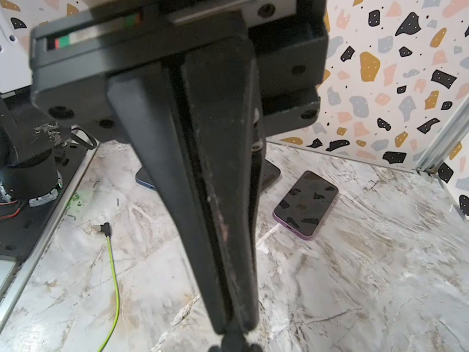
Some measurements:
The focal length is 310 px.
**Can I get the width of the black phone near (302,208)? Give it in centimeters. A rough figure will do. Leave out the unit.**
7

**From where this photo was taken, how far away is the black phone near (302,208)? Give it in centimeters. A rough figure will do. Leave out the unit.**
52

